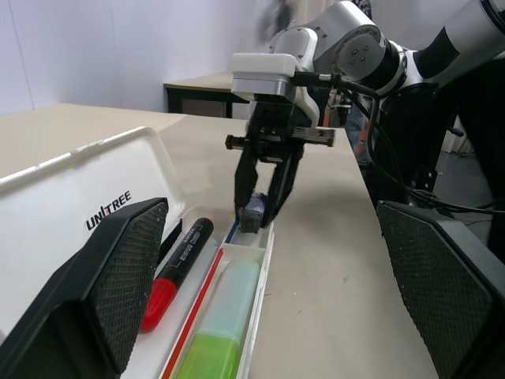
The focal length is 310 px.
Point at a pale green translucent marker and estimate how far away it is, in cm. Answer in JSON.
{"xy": [213, 354], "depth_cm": 16.2}
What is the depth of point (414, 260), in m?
0.080
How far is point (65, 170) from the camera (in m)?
0.188
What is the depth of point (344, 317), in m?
0.207
